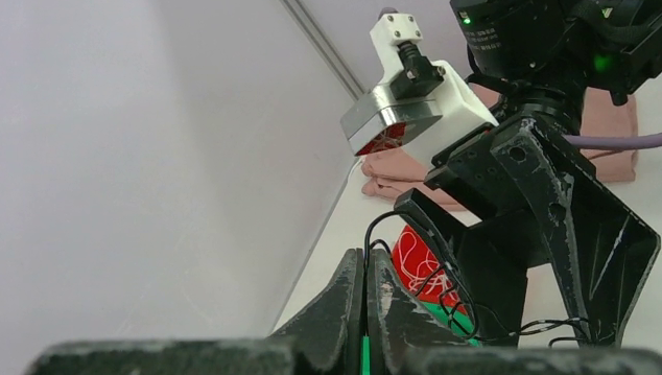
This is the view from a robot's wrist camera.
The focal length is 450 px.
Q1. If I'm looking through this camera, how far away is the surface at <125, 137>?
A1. 74.0 cm

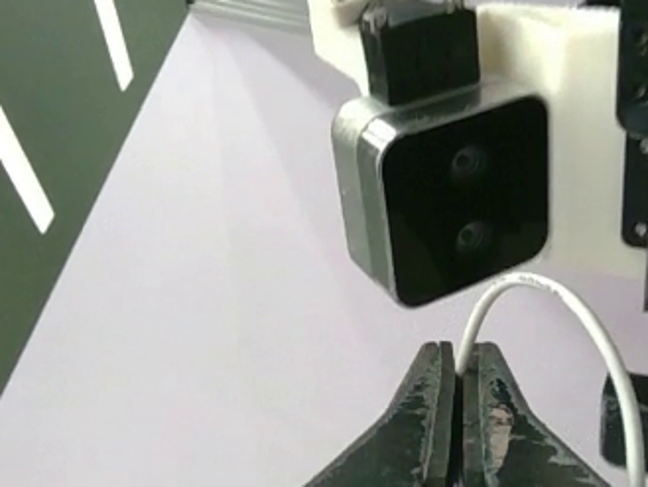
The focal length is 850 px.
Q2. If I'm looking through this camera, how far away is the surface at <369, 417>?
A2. 82.5 cm

